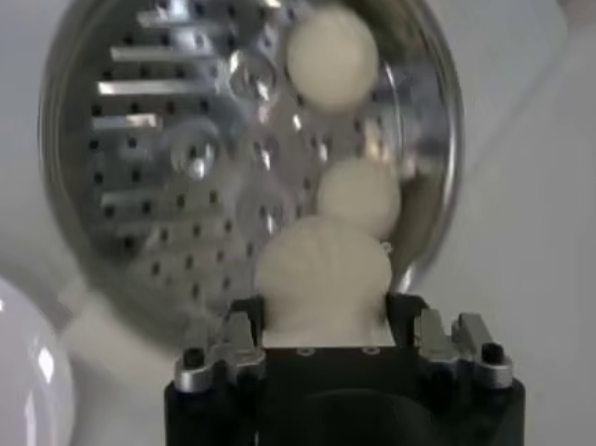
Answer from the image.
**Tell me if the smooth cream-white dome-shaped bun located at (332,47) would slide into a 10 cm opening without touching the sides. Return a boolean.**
True

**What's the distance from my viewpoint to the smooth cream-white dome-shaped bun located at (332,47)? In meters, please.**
0.336

